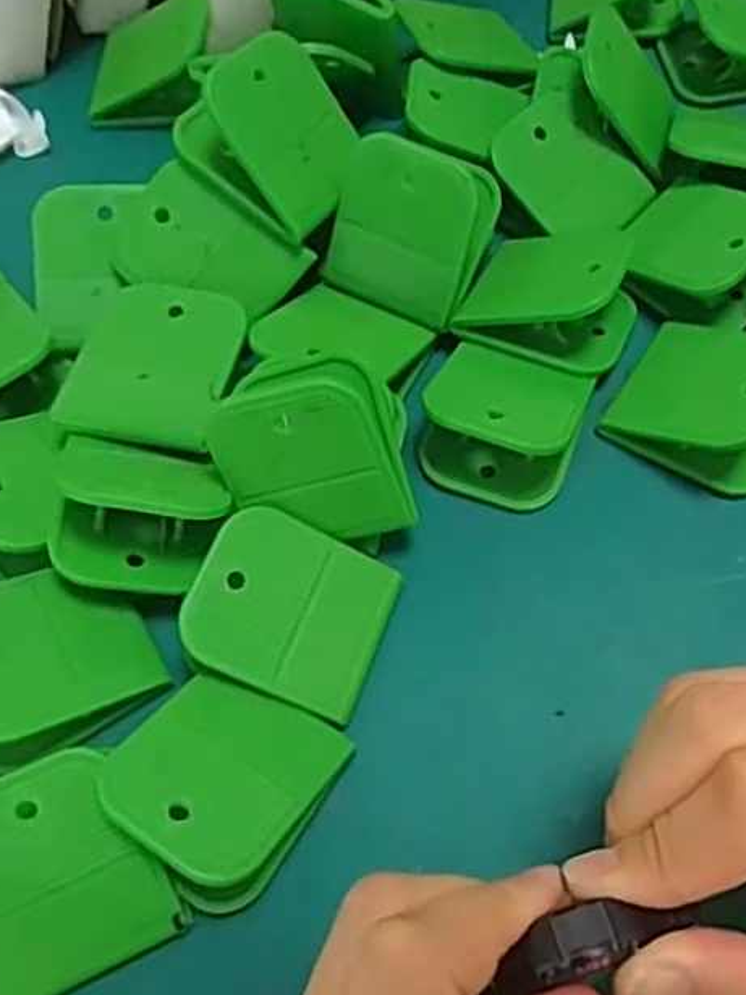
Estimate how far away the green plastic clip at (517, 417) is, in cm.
30.4
